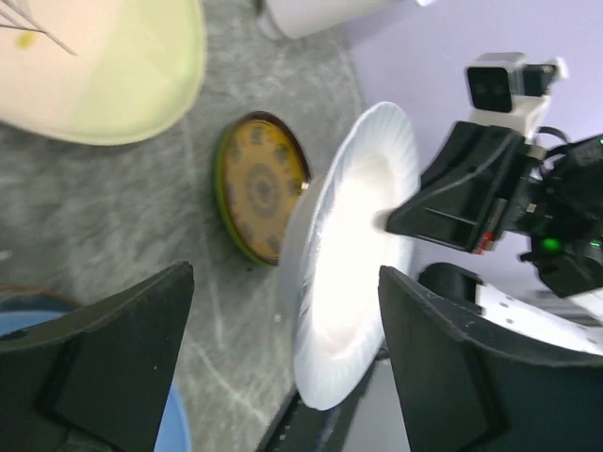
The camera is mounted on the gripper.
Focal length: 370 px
**Question:** How far apart are the jaw tips and the blue plate located at (174, 433), in inches?
**Answer:** ~6.0 inches.

**Question:** distance gripper fingertips→the yellow-patterned plate located at (262, 171), in inches?
**Answer:** ~9.3 inches.

